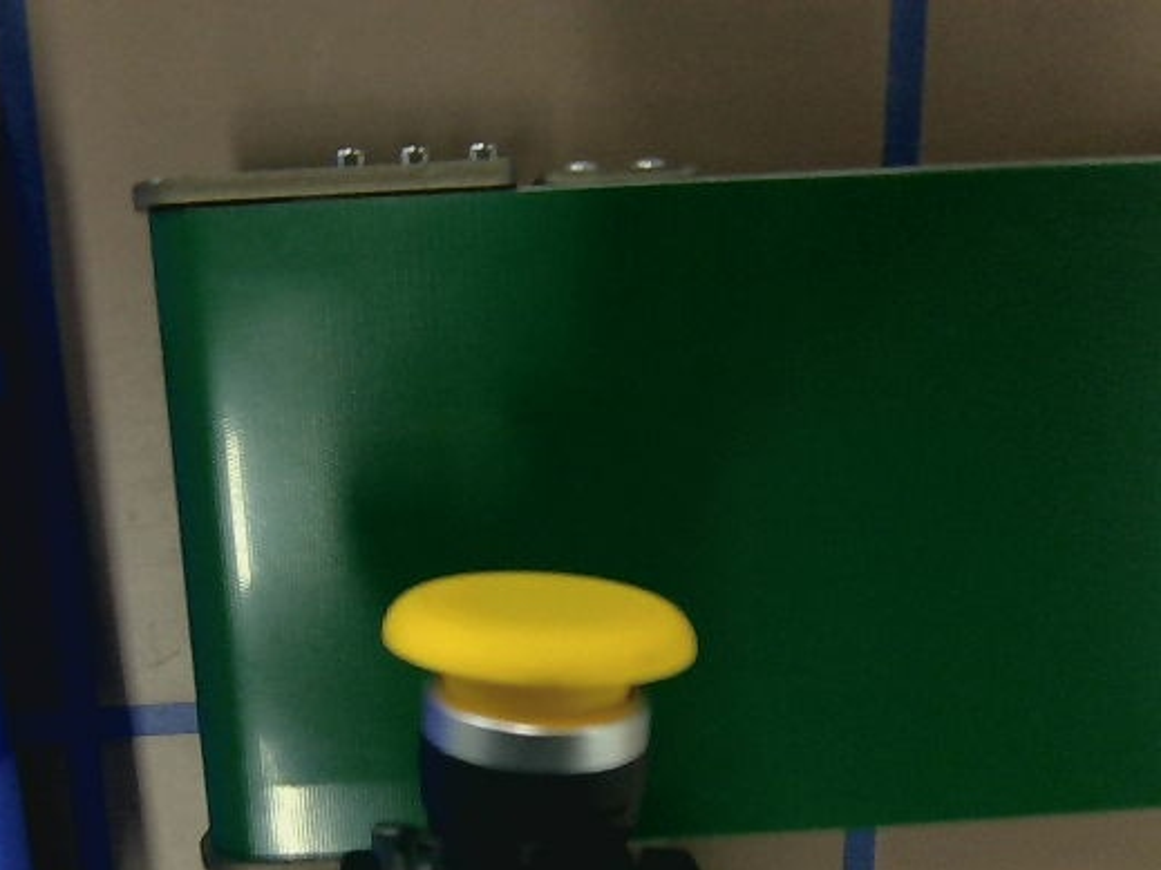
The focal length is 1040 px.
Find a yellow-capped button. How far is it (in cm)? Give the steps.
Location: (537, 647)
Opposite edges: (388, 647), (696, 647)
Span in the image = 696 - 388 = 308 px
Actual span ≈ 4.6 cm
Depth = focal length × actual span / span in the image = 1040 × 4.6 / 308 = 15.5 cm
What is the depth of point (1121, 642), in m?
0.245
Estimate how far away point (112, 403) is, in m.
0.294
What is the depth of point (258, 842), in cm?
24.6
